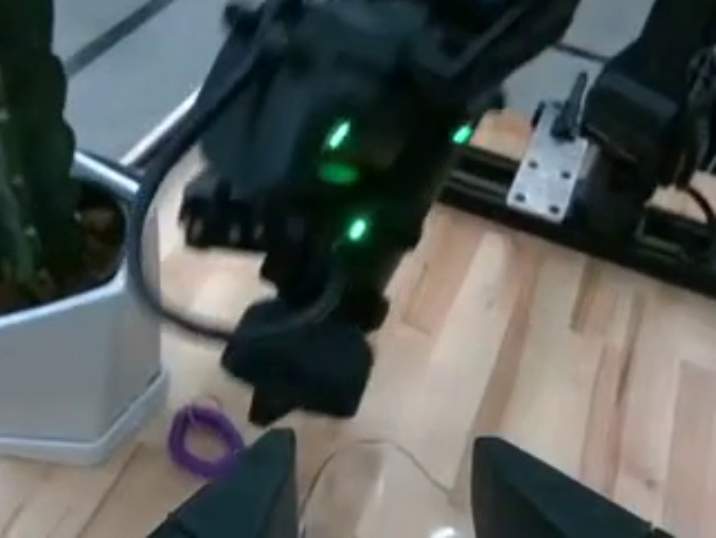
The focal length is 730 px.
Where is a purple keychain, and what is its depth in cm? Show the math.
Location: (201, 418)
Edges: (189, 469), (219, 409)
Apparent size = √((219 − 189)² + (469 − 409)²) = 67 px
True size ≈ 4.3 cm
Depth = focal length × true size / apparent size = 730 × 4.3 / 67 = 46.9 cm
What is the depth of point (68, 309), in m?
0.338
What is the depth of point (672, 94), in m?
0.487
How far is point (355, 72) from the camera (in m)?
0.257
